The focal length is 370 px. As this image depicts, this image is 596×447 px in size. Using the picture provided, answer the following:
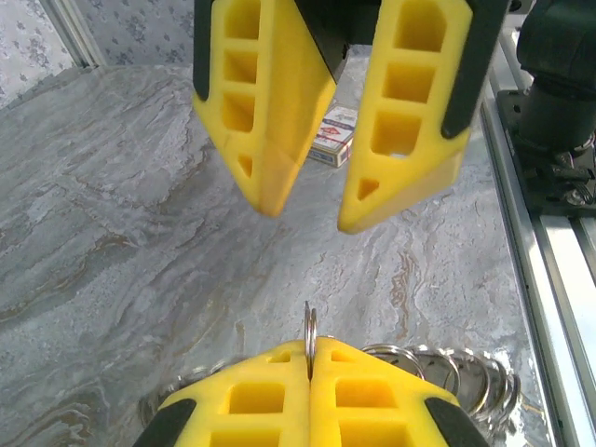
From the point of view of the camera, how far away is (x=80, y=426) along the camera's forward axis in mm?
236

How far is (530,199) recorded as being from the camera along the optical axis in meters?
0.315

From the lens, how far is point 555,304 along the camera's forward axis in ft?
0.834

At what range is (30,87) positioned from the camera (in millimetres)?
645

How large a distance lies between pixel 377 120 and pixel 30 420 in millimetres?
297

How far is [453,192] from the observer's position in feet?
1.117

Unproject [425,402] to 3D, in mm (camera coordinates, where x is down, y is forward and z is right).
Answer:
(30, 62, 21)

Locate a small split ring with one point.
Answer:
[309, 321]

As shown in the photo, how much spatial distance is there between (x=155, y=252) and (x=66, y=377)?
0.117 m

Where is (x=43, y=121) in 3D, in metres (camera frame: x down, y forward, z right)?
(-0.154, 0.543, -0.390)

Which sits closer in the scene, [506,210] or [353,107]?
[506,210]

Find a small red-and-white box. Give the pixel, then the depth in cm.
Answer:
(334,135), 39.3 cm

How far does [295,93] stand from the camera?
0.109 m

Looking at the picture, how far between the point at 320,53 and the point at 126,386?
0.249m

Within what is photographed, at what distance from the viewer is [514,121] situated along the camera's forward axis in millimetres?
388

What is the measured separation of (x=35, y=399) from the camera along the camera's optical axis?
0.252 metres

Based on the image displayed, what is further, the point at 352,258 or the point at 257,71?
the point at 352,258

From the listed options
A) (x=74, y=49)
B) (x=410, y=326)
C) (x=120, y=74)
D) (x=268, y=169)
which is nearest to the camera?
(x=268, y=169)

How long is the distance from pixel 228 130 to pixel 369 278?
0.210 meters
